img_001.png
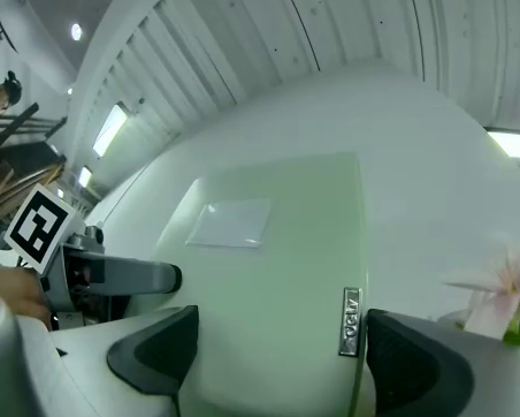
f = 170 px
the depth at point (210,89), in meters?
Estimated at 1.34 m.
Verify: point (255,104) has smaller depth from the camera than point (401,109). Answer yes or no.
No.
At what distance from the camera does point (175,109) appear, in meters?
Depth: 1.56 m.
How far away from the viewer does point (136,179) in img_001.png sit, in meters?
The depth is 1.36 m.
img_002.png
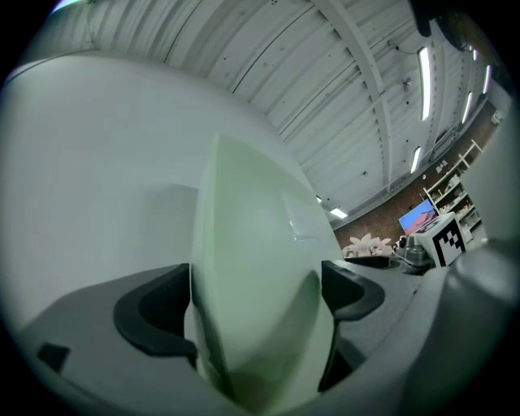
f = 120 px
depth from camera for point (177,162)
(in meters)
I'd estimate 0.20 m.
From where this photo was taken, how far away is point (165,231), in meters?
Roughly 0.14 m from the viewpoint.
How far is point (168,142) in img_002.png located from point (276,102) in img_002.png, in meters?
That's roughly 1.37 m.
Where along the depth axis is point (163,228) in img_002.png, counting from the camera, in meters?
Its depth is about 0.14 m.
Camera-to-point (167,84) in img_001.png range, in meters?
Close to 1.36 m.
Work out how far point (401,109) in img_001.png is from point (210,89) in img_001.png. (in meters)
1.50 m or so.
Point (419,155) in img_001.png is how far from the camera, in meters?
0.23 m from the camera.
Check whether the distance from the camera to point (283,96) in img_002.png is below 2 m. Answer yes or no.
Yes.
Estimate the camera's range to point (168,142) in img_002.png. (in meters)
It's about 0.21 m away.
